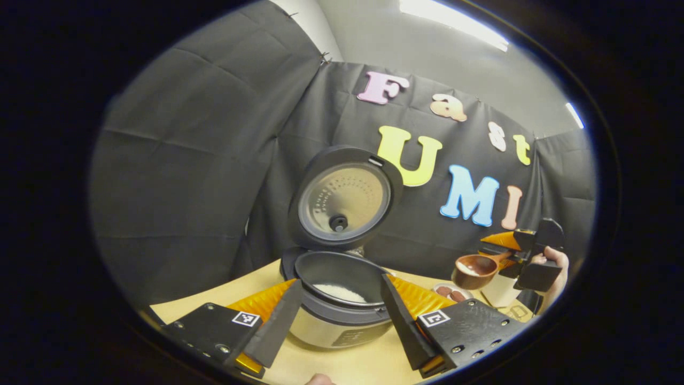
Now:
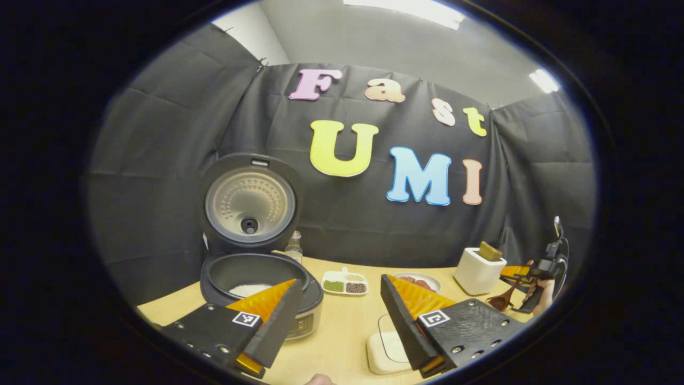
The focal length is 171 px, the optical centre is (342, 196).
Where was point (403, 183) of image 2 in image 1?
[456, 200]
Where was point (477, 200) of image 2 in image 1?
[513, 225]
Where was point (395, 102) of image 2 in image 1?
[457, 120]
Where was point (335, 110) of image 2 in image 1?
[402, 119]
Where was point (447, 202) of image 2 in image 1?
[489, 223]
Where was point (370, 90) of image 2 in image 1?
[434, 104]
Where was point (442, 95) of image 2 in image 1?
[496, 119]
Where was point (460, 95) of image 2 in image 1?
[511, 121]
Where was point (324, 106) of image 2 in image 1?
[391, 113]
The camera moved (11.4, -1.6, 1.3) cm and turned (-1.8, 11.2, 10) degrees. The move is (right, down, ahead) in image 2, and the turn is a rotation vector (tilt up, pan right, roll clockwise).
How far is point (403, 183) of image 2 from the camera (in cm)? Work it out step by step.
Match in image 1: (456, 200)
Lens distortion: too large to triangulate
Depth ≈ 81.5 cm
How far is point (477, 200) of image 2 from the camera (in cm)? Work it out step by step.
Match in image 1: (513, 225)
Lens distortion: too large to triangulate
Depth ≈ 74.9 cm
